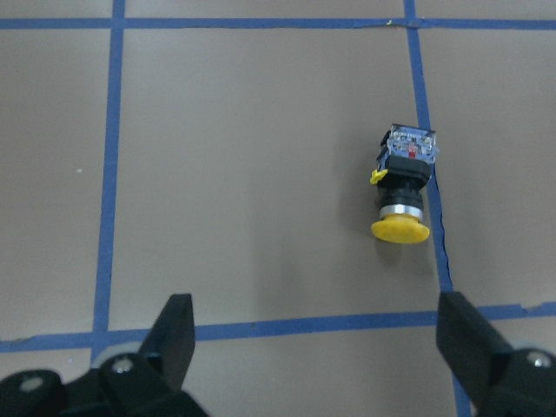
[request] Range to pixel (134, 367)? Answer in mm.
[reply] ~100 millimetres
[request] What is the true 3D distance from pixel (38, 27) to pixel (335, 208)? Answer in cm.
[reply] ~27.0 centimetres
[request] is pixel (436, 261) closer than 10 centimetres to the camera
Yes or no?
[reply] no
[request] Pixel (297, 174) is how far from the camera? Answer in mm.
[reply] ~304 millimetres
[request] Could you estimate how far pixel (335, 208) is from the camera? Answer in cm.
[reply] ~29.9 centimetres
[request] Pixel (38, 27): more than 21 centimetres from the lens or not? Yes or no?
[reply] yes
